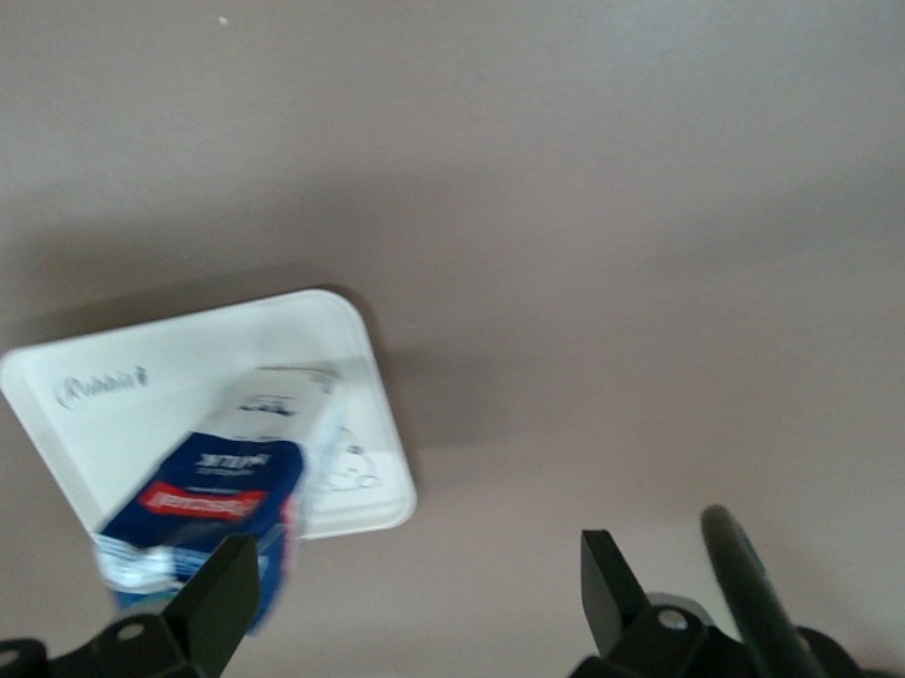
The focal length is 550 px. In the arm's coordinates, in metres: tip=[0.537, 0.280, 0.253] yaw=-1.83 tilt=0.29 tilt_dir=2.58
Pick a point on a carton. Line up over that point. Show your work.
Carton: pixel (198, 509)
Going straight down, the gripper lands at: (467, 290)
Error right in the picture ≈ -0.122 m
Error up in the picture ≈ -0.058 m
Picture right, in the arm's axes = (cos(yaw), sin(yaw)) = (cos(-1.83), sin(-1.83)) = (-0.256, -0.967)
Picture up, in the arm's axes = (-sin(yaw), cos(yaw)) = (0.967, -0.256)
Move = error right × picture right + error up × picture up = -0.122 × (-0.256, -0.967) + (-0.058) × (0.967, -0.256) = (-0.025, 0.133) m
Goal = tip + move = (0.537, 0.280) + (-0.025, 0.133) = (0.512, 0.413) m
Distance to move = √((-0.025)² + 0.133²) = 0.135 m
Lined up before the move (within 0.02 m)? 0.135 ≥ 0.02, so no
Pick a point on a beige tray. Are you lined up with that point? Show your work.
Beige tray: pixel (212, 367)
Going straight down, the gripper lands at: (467, 290)
Error right in the picture ≈ -0.200 m
Error up in the picture ≈ -0.062 m
Picture right, in the arm's axes = (cos(yaw), sin(yaw)) = (cos(-1.83), sin(-1.83)) = (-0.256, -0.967)
Picture up, in the arm's axes = (-sin(yaw), cos(yaw)) = (0.967, -0.256)
Move = error right × picture right + error up × picture up = -0.200 × (-0.256, -0.967) + (-0.062) × (0.967, -0.256) = (-0.009, 0.209) m
Goal = tip + move = (0.537, 0.280) + (-0.009, 0.209) = (0.528, 0.489) m
Distance to move = √((-0.009)² + 0.209²) = 0.209 m
Lined up (within 0.02 m)? 0.209 ≥ 0.02, so no
